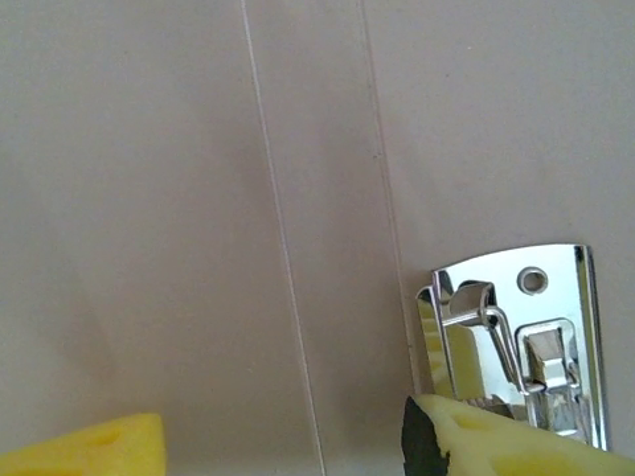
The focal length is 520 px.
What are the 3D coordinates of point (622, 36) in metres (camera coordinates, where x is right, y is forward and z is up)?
(0.056, 0.099, 0.037)

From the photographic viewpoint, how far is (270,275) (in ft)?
0.313

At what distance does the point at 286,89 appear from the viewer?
91 millimetres

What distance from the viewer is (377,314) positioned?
99 mm

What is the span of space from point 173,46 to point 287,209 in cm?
3.5

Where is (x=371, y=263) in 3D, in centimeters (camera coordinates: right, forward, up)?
(1.0, 9.8, -0.5)

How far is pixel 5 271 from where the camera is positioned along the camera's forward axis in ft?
0.289

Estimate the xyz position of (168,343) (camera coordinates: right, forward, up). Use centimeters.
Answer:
(-2.7, 9.4, -1.9)

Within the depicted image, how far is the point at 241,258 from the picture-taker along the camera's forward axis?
94 millimetres

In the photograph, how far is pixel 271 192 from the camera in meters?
0.093

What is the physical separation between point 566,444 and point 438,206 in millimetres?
44

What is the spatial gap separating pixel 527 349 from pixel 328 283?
42mm

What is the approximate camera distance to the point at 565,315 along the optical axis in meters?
0.105

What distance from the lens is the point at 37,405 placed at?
9.2cm

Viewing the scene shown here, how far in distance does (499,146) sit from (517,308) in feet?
0.103

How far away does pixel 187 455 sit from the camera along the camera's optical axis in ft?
0.320

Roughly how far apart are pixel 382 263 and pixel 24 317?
6.6cm
